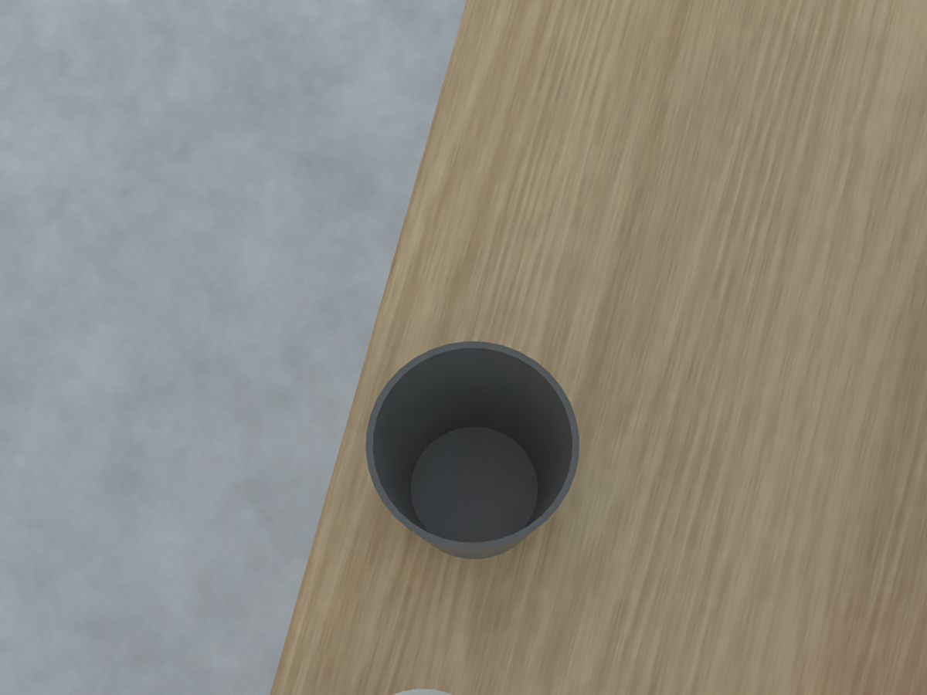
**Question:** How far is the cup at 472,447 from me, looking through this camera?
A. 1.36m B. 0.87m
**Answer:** A. 1.36m

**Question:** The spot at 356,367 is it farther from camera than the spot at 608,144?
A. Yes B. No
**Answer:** A. Yes

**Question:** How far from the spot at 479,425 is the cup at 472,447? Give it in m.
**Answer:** 0.01m

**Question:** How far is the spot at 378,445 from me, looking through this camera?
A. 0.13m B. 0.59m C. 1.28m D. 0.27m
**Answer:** C. 1.28m

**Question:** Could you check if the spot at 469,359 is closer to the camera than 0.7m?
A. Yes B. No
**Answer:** B. No

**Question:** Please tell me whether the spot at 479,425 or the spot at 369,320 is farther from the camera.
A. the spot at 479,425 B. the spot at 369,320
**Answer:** B. the spot at 369,320

